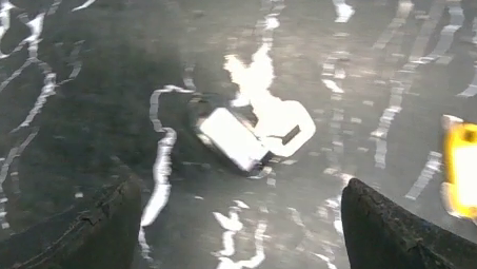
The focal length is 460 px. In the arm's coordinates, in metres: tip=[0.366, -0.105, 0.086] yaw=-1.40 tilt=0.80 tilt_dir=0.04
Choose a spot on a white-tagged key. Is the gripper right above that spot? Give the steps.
White-tagged key: at (251, 134)
Spot straight below the gripper: (223, 157)
Error right in the picture: about 0.013 m
Error up in the picture: about 0.011 m
Picture right, in the arm's axes = (cos(yaw), sin(yaw)) = (cos(-1.40), sin(-1.40)) = (0.170, -0.985)
Picture up, in the arm's axes = (-sin(yaw), cos(yaw)) = (0.985, 0.170)
Move = error right * picture right + error up * picture up = 0.013 * (0.170, -0.985) + 0.011 * (0.985, 0.170) = (0.013, -0.011) m
Goal = tip + move = (0.366, -0.105) + (0.013, -0.011) = (0.379, -0.116) m
Distance to move = sqrt(0.013^2 + (-0.011)^2) = 0.017 m
Lined up (within 0.02 m)? 0.017 < 0.02, so yes
